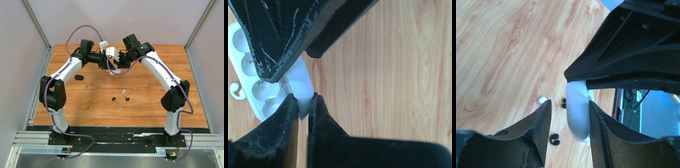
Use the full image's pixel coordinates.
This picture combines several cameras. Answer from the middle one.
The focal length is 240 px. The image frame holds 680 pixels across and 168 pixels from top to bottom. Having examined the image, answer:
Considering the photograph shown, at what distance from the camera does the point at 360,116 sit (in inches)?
16.03

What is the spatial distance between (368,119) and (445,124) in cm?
15.8

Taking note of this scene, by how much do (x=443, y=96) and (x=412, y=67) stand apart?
0.09 meters

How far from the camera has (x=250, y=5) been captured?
97 millimetres

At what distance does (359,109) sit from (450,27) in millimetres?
212

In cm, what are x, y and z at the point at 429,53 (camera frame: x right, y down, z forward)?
(15.3, -5.4, 42.5)

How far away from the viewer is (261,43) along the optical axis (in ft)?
0.35

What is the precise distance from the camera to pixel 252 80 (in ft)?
0.43

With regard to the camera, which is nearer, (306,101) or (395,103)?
(306,101)

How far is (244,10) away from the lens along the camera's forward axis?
102 millimetres

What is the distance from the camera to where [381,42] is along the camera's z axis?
1.280ft

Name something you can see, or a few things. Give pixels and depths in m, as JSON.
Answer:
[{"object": "white charging case", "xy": [252, 70], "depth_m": 0.130}]

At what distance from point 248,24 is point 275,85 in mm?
44

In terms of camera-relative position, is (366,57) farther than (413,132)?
No

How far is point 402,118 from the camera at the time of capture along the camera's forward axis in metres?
0.44

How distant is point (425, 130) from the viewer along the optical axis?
459 mm

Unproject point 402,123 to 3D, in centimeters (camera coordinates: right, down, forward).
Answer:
(10.9, 7.0, 43.9)

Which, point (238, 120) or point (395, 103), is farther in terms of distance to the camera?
point (395, 103)
